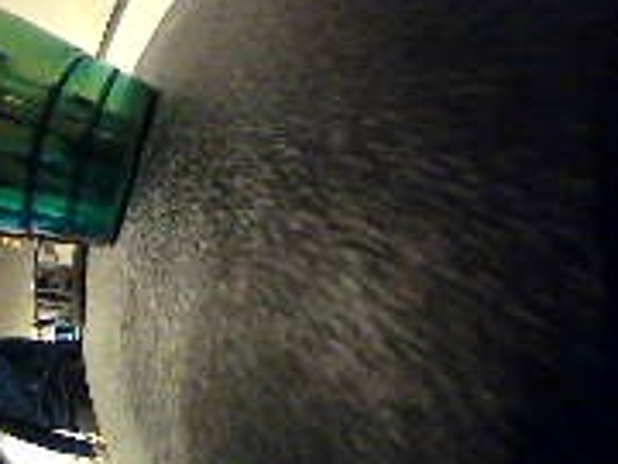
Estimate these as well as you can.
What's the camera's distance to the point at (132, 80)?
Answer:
8.2cm.
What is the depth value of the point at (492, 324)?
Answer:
1.6cm.
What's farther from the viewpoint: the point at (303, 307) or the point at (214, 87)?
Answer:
The point at (214, 87).
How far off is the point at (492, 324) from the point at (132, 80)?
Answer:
12.6cm.
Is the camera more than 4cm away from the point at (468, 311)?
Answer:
No.
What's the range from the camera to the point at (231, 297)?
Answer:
3.5cm.
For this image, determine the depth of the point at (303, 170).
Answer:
3.0cm.
